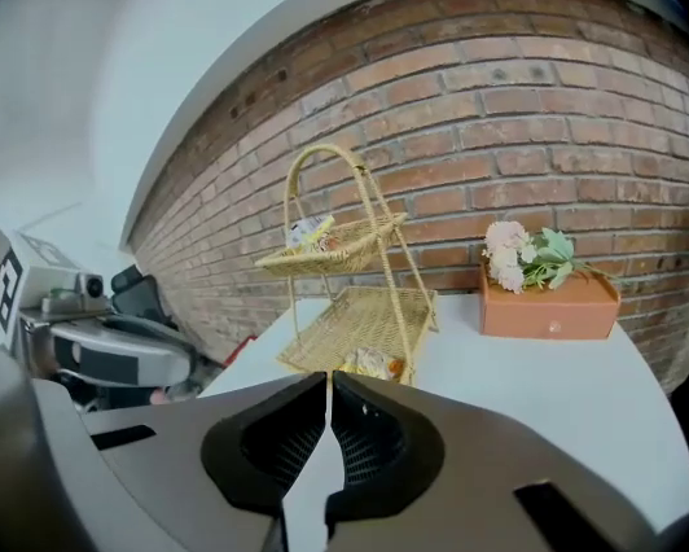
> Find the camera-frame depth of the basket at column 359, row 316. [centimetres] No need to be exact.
42 cm.
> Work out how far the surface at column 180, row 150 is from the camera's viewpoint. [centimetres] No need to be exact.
57 cm.
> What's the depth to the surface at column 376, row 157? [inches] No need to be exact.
15 in.
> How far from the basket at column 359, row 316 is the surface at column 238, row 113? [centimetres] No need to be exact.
66 cm.
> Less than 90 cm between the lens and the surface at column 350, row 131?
Yes.
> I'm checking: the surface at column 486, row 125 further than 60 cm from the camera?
No.
